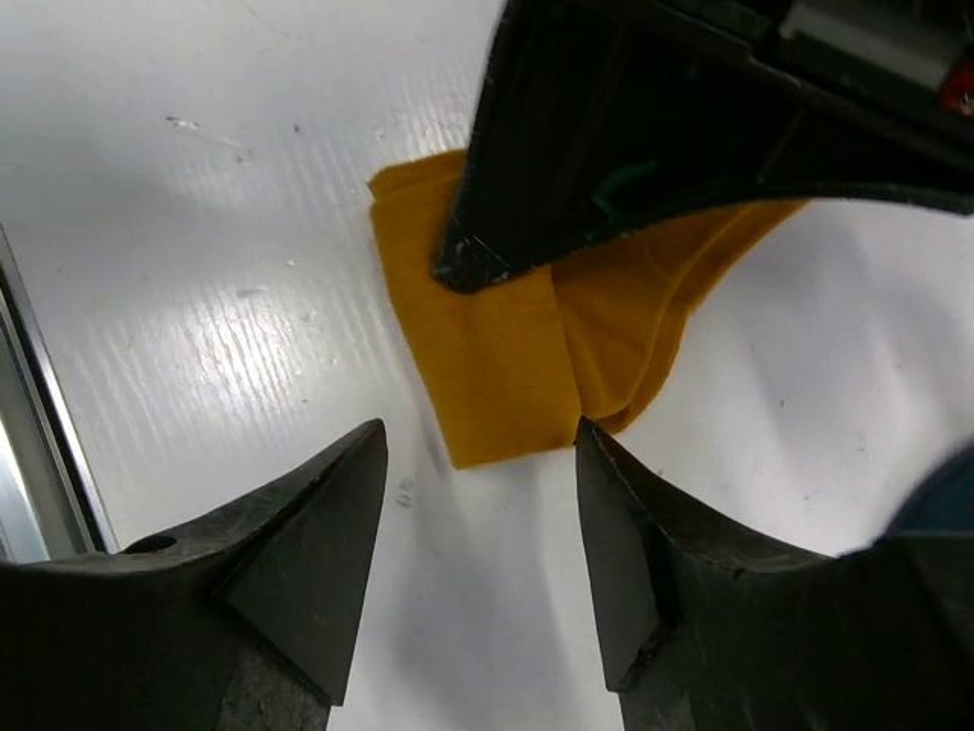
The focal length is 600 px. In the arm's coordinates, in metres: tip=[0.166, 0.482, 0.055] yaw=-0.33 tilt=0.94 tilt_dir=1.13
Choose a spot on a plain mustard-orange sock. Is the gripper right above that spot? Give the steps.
Plain mustard-orange sock: at (539, 351)
Going straight down, the gripper lands at: (470, 431)
Gap right in the picture: about 0.019 m
Gap up in the picture: about 0.022 m
Picture right, in the arm's axes = (cos(yaw), sin(yaw)) = (cos(-0.33), sin(-0.33)) = (0.946, -0.324)
Picture up, in the arm's axes = (-sin(yaw), cos(yaw)) = (0.324, 0.946)
Move = gap right * picture right + gap up * picture up = 0.019 * (0.946, -0.324) + 0.022 * (0.324, 0.946) = (0.025, 0.015) m
New position = tip + move = (0.166, 0.482) + (0.025, 0.015) = (0.191, 0.497) m
Distance to move = sqrt(0.025^2 + 0.015^2) = 0.029 m
Lined up (within 0.02 m)? 0.029 >= 0.02, so no
